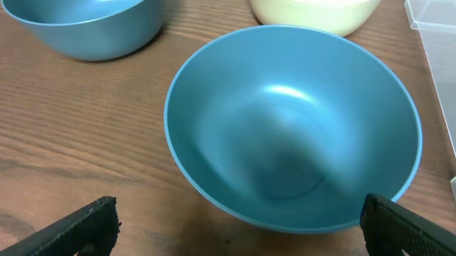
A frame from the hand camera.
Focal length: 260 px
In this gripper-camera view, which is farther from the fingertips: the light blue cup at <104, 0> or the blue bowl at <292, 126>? light blue cup
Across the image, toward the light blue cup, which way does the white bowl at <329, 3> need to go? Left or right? left
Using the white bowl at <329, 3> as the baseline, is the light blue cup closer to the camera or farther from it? farther
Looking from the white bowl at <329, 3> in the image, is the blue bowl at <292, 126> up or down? down
